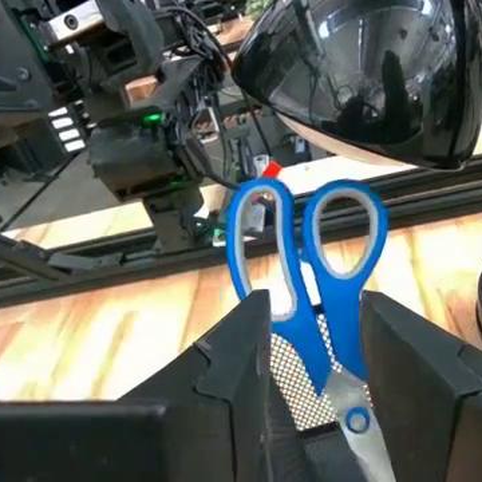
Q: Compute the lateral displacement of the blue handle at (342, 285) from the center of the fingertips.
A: Right: 1.6 cm.
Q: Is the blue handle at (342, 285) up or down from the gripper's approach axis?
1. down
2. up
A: 1.
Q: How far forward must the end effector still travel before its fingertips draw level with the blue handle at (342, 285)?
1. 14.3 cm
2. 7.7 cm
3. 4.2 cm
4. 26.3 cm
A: 2.
